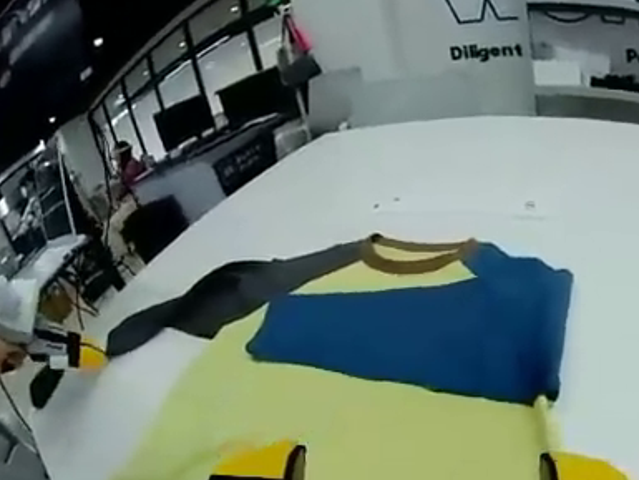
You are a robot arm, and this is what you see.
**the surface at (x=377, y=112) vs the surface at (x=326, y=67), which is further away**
the surface at (x=326, y=67)

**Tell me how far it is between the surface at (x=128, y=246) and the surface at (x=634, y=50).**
4.36m

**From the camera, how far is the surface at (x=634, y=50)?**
1.41m

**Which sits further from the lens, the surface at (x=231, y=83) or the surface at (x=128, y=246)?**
the surface at (x=231, y=83)

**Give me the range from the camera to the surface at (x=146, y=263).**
2.79m

